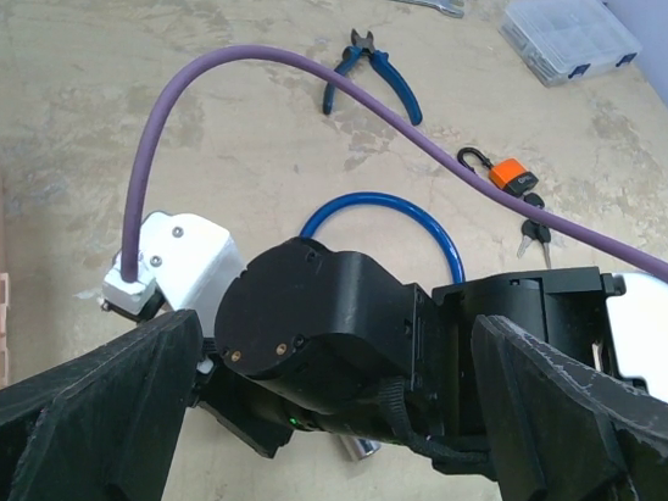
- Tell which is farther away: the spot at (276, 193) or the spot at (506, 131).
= spot at (506, 131)
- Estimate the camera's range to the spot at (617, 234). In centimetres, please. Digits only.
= 61.7
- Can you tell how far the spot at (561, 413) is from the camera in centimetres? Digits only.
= 8.5
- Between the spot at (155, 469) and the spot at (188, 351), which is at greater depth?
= spot at (188, 351)
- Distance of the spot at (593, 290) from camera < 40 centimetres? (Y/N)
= Y.
